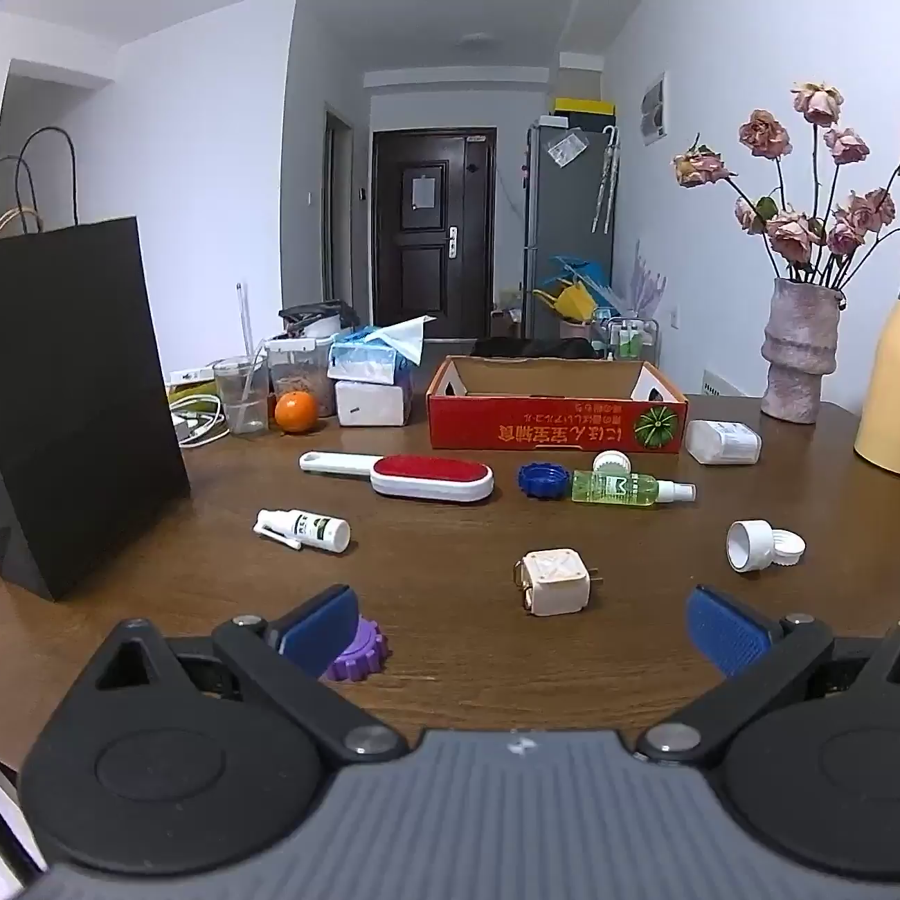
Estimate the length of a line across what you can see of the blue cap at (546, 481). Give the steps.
Real size: about 5.3 cm
Endpoints: (518, 481), (569, 481)
Apparent size = 569 - 518 = 51 px
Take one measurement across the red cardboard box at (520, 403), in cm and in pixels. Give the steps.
Real size: about 32.3 cm
Endpoints: (427, 402), (687, 407)
Apparent size = sqrt((687 - 427)^2 + (407 - 402)^2) = 260 px
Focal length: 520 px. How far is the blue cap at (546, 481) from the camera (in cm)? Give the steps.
Distance from the camera = focal length * real size / apparent size = 520 * 5.3 / 51 = 54.0 cm
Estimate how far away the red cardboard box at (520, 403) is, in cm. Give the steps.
Distance from the camera = focal length * real size / apparent size = 520 * 32.3 / 260 = 64.6 cm
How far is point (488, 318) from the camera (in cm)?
486.5
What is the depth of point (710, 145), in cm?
156.1
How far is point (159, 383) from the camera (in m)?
0.47
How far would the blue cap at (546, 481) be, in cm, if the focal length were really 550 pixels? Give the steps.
Distance from the camera = focal length * real size / apparent size = 550 * 5.3 / 51 = 57.2 cm
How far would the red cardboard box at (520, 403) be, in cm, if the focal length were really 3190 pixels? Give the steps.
Distance from the camera = focal length * real size / apparent size = 3190 * 32.3 / 260 = 396.3 cm
